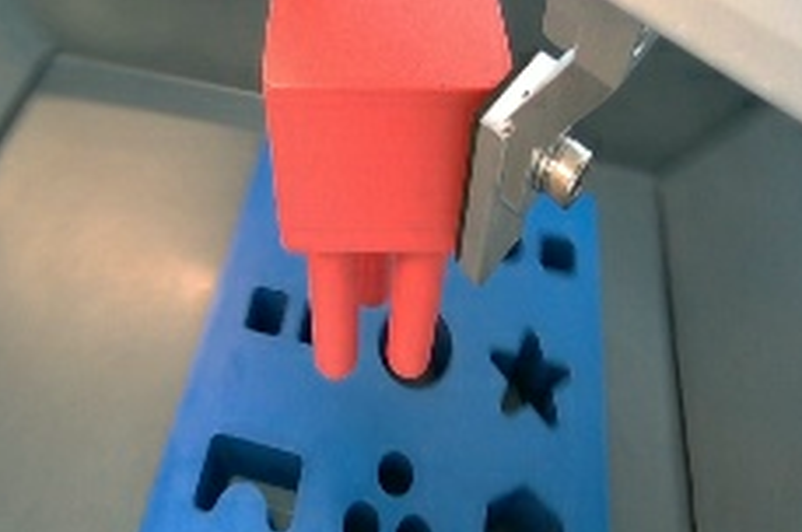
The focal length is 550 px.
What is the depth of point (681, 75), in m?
0.39
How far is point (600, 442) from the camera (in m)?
0.29
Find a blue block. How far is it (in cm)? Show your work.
Pixel: (457, 523)
Edges: (200, 355), (603, 461)
Apparent size = √((603 - 200)² + (461 - 355)²) = 417 px
Real size ≈ 22.3 cm
Distance from the camera = focal length · real size / apparent size = 550 · 22.3 / 417 = 29.4 cm
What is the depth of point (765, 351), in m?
0.32
